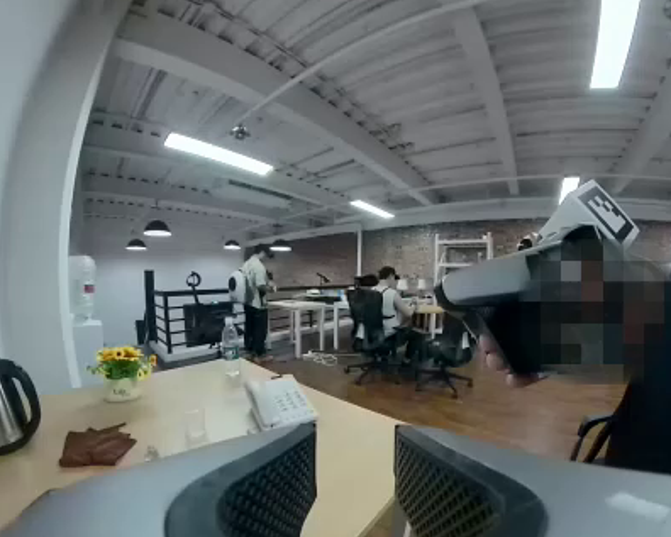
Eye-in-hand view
the point at <295, 387> depth:
0.7 meters
shallower of the point at <502, 424> and the point at <424, 212>:
the point at <502, 424>
the point at <141, 241> range from camera:
5.0 meters
the point at <302, 204> camera distance:
5.5 meters
farther from camera (the point at <331, 77> vs the point at <395, 239>):
the point at <395, 239>
estimated 3D distance, the point at <424, 212> to the point at <502, 424>:
4.2 meters
straight-line distance the point at <395, 239> to the point at <331, 77>:
3.6 meters
